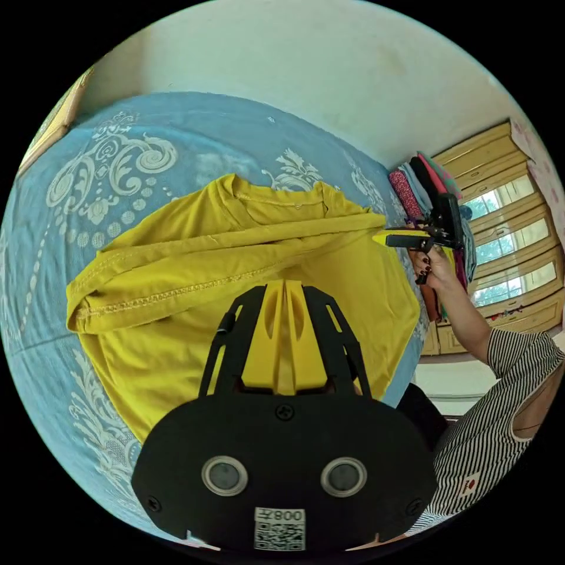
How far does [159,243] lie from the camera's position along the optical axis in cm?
16.1

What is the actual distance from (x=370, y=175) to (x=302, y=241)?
823 mm

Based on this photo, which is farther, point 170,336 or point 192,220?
point 192,220

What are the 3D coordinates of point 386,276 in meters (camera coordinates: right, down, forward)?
(0.319, -0.030, 0.456)

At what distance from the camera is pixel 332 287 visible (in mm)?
321

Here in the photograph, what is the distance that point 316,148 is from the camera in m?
0.474

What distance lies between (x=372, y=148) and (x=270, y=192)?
1.158 m

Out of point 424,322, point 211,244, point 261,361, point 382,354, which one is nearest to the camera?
point 261,361

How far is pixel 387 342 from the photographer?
37.9 centimetres

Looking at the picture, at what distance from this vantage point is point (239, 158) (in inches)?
11.19

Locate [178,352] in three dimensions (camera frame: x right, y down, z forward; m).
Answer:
(-0.113, 0.069, 0.147)

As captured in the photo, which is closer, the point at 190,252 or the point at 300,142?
the point at 190,252

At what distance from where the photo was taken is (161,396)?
0.411 feet

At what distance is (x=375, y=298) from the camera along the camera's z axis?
1.293ft

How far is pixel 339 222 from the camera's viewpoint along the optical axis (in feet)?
1.221

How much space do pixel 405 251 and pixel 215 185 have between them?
84.6 centimetres

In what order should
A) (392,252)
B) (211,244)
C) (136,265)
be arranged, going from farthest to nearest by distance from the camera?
(392,252) → (211,244) → (136,265)

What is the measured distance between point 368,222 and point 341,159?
1.227 ft

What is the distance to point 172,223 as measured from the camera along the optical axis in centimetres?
18.8

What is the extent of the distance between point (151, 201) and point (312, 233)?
0.954ft

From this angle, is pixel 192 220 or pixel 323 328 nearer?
pixel 323 328

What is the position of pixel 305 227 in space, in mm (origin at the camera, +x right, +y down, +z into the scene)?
(39, -110, 295)

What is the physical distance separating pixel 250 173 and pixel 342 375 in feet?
1.203
